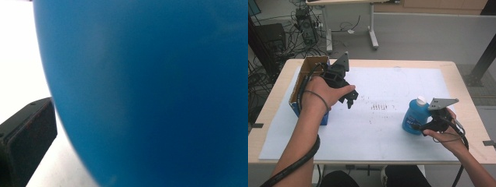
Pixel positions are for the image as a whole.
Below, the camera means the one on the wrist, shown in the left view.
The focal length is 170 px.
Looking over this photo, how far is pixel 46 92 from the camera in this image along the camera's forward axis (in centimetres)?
20.6

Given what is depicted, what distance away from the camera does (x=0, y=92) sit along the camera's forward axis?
0.20 m

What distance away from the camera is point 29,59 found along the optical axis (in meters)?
0.24

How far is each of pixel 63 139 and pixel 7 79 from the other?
4.73 inches

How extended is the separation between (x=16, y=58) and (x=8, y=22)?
3.91 inches

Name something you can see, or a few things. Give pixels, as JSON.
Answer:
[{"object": "bottle", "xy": [172, 89]}]

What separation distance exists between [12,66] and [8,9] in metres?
0.16

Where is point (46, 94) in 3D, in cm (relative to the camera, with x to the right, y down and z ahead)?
(-9.5, 0.1, 20.5)

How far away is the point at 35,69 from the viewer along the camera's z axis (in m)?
0.23

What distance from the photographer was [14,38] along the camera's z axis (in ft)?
0.87

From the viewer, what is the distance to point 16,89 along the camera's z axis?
0.680 ft

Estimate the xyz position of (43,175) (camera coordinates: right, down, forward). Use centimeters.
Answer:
(-7.5, 7.5, 15.4)

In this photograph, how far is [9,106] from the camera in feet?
0.64

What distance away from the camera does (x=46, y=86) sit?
8.36 inches

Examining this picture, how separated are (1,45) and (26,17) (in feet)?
0.26
